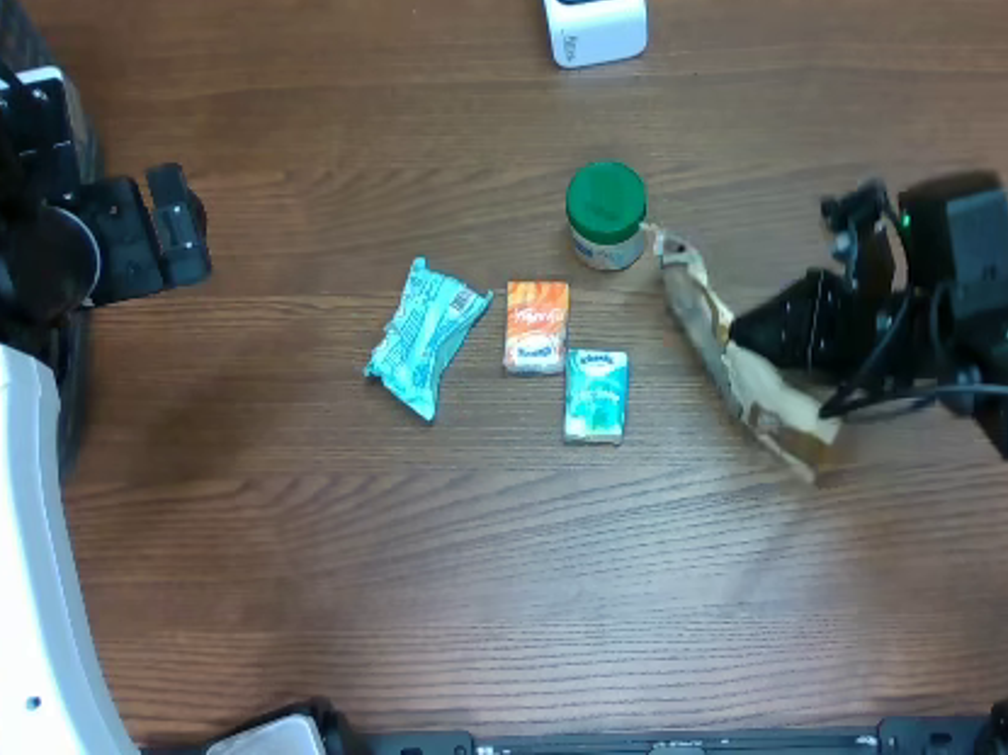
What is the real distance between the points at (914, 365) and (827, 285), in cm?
7.6
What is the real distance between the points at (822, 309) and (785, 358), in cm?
3.9
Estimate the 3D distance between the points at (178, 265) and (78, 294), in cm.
7.6
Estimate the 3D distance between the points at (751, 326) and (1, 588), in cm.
51.9
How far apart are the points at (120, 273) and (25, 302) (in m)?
0.167
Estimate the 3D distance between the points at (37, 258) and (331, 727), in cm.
36.8
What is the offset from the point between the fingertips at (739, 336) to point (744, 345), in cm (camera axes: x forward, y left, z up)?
-1.4, -0.2, -0.7
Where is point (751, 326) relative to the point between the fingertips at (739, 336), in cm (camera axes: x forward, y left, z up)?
-1.5, -0.7, 0.7
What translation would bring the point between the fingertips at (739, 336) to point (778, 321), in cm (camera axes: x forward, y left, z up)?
-1.9, -2.6, 1.1
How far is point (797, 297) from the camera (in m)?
0.759
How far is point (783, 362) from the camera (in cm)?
72.3
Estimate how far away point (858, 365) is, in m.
0.720
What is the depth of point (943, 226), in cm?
64.1
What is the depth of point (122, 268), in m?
0.609
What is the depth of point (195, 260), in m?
0.635
